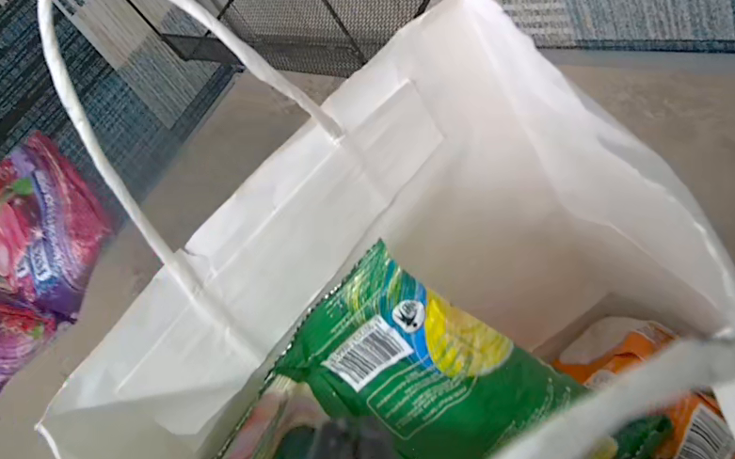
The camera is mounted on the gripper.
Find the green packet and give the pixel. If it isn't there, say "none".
(433, 373)
